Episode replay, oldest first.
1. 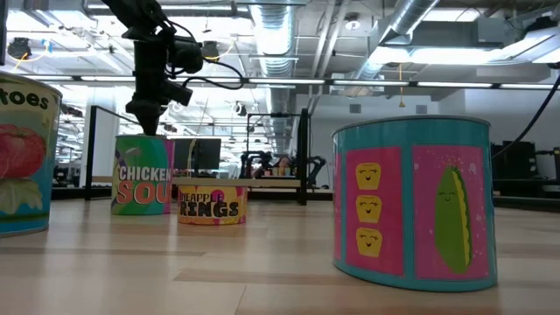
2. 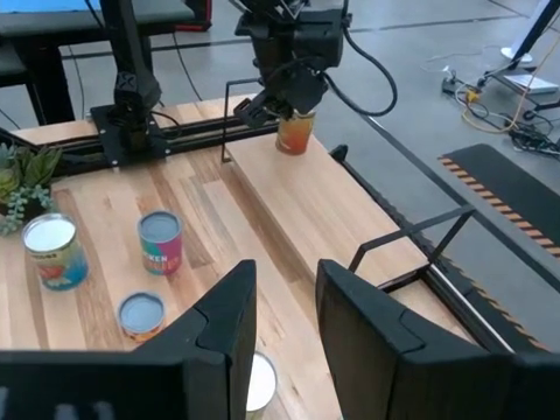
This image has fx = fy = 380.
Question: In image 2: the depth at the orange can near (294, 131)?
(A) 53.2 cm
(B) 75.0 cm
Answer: (B) 75.0 cm

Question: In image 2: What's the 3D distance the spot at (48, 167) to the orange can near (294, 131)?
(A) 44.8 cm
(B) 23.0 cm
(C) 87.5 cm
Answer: (A) 44.8 cm

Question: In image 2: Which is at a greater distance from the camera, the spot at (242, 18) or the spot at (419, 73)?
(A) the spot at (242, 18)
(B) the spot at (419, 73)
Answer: (B) the spot at (419, 73)

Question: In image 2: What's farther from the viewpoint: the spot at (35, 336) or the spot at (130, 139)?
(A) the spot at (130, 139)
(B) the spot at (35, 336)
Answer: (A) the spot at (130, 139)

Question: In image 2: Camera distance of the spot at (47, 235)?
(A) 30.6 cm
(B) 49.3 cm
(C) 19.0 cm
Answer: (B) 49.3 cm

